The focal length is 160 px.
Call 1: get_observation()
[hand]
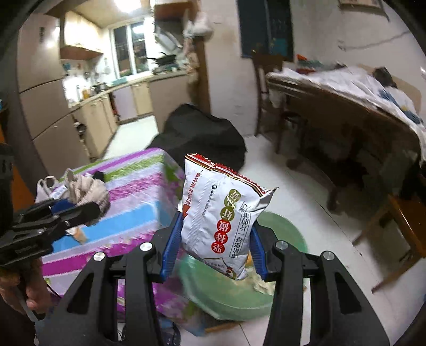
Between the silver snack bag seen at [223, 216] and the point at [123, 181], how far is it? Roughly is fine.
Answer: approx. 19 inches
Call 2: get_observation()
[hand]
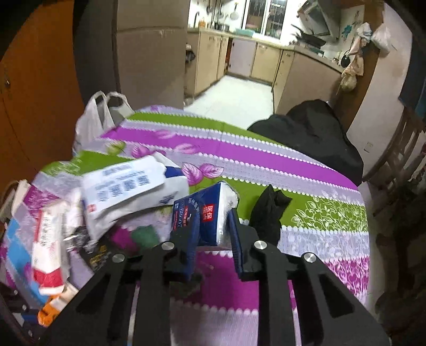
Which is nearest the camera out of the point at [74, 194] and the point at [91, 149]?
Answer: the point at [74, 194]
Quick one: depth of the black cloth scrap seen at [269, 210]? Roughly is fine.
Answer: approx. 6 inches
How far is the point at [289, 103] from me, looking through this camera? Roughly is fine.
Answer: approx. 49 inches
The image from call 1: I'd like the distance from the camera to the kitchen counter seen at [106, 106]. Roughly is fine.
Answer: approx. 80 inches
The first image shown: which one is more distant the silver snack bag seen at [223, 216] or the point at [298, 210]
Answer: the point at [298, 210]
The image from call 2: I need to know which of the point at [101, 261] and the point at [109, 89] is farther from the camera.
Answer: the point at [109, 89]
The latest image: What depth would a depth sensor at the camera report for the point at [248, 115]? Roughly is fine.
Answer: approx. 60 inches
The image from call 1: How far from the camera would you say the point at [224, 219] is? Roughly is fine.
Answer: approx. 4 inches
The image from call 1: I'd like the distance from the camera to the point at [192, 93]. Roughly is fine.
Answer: approx. 64 inches
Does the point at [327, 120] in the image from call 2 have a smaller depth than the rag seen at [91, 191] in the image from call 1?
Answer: no
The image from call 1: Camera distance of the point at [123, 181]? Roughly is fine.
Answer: approx. 19 inches
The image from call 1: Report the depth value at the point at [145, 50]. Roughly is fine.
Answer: approx. 97 inches
